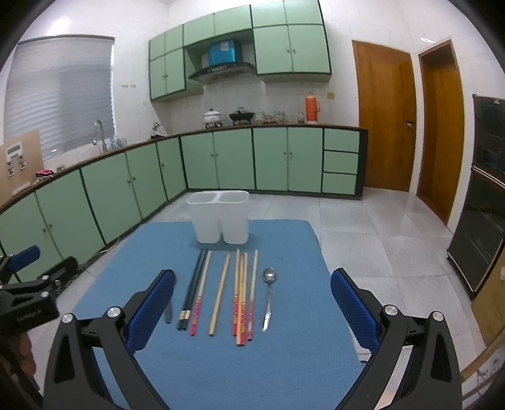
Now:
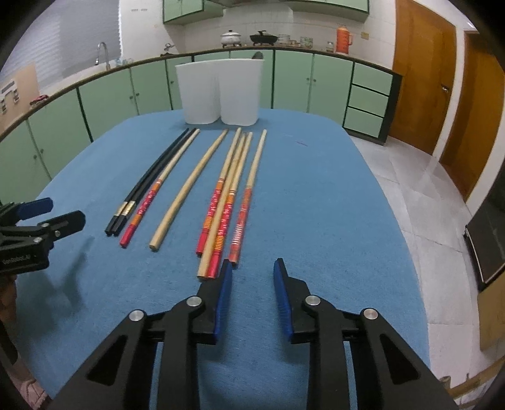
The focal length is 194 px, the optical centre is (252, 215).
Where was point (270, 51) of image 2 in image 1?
[249, 130]
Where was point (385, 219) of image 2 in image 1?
[328, 302]
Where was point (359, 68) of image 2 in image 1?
[329, 133]
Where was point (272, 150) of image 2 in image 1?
[261, 268]
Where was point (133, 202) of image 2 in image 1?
[189, 310]
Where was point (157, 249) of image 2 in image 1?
[213, 335]
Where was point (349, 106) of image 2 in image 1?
[324, 171]
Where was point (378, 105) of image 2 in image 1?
[350, 163]
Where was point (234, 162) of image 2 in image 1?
[241, 281]
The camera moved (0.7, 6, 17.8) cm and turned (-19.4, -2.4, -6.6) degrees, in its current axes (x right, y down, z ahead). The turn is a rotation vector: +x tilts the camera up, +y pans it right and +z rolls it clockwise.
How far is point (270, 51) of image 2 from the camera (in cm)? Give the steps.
Match in image 1: (249, 130)
Lens distortion: too large to triangulate
Depth ≈ 129.8 cm
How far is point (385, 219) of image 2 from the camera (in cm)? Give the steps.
Match in image 1: (328, 302)
Lens distortion: too large to triangulate
Depth ≈ 15.7 cm
